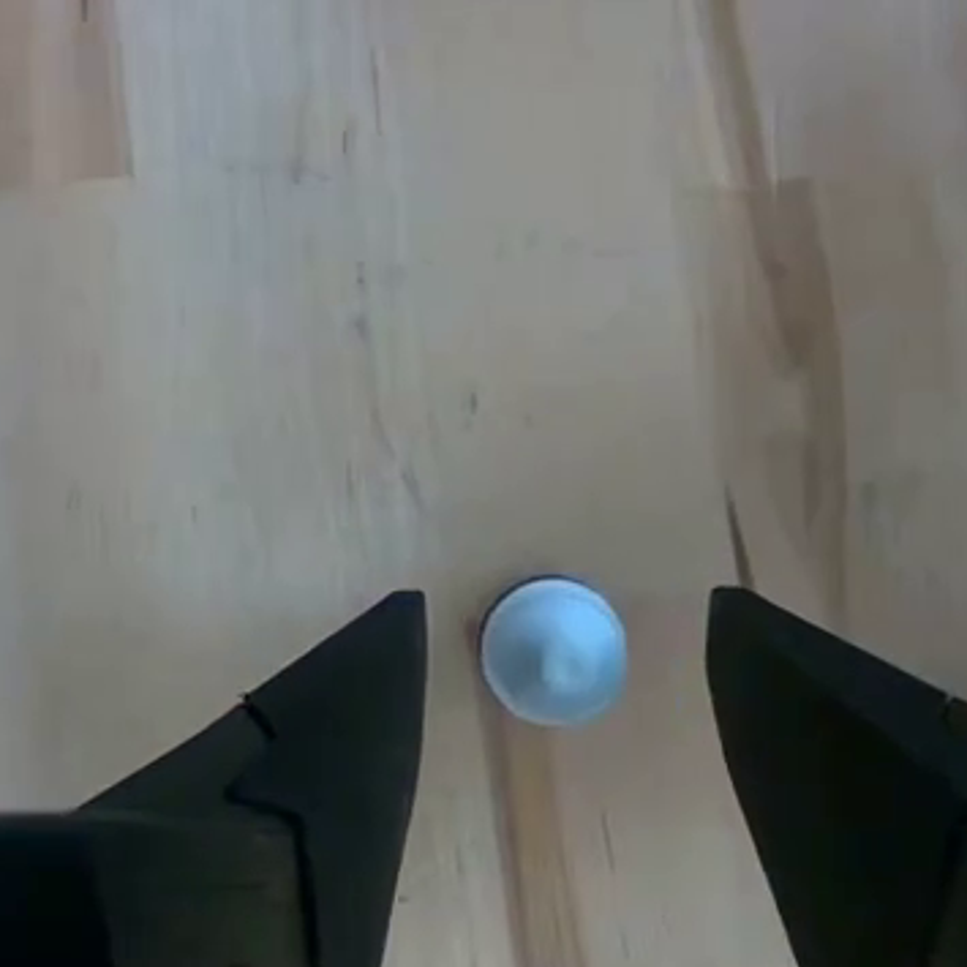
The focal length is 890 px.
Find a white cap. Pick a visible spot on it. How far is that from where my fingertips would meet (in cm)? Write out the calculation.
Where the fingertips would meet: at (590, 639), depth ~ 10.9 cm
White cap: at (551, 625), depth ~ 12.3 cm
Forward = object depth - fingertip depth = 12.3 - 10.9 = 1.4 cm
Right of the fingertips ~ -0.4 cm
Down from the fingertips ~ 0.0 cm
Total distance = sqrt(forward**2 + right**2 + down**2) = sqrt(1.4**2 + (-0.4)**2 + 0.0**2) = 1.5 cm
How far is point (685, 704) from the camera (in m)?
0.137
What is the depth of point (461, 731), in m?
0.137
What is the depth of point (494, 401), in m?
0.141
